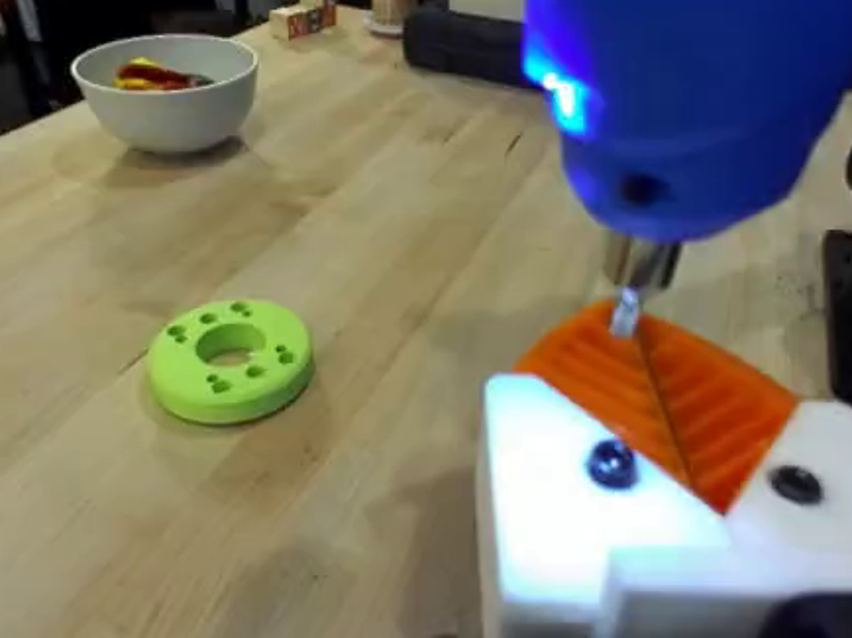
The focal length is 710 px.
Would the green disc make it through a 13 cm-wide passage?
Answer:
yes
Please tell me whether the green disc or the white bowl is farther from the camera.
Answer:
white bowl
